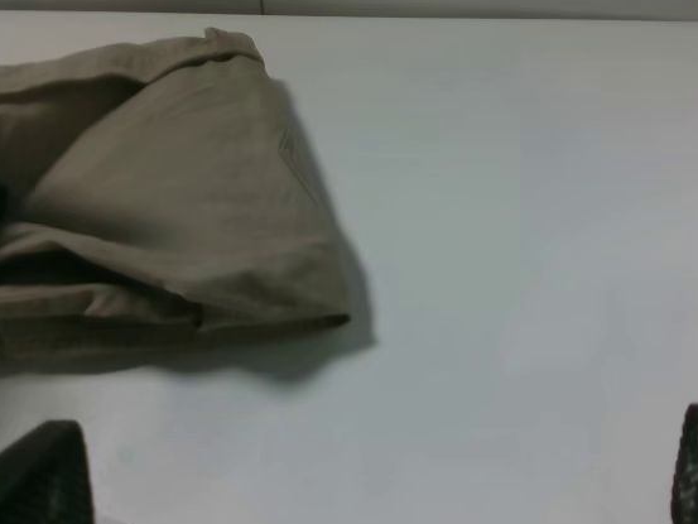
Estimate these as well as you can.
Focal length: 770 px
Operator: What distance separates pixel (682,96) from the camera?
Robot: 63.0 centimeters
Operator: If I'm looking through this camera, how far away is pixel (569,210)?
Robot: 54.0 centimeters
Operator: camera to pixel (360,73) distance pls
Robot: 64.2 centimeters
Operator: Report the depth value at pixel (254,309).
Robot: 41.1 centimeters
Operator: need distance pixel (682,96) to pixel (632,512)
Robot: 37.5 centimeters
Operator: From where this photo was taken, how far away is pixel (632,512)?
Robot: 39.4 centimeters
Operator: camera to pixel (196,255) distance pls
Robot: 43.7 centimeters
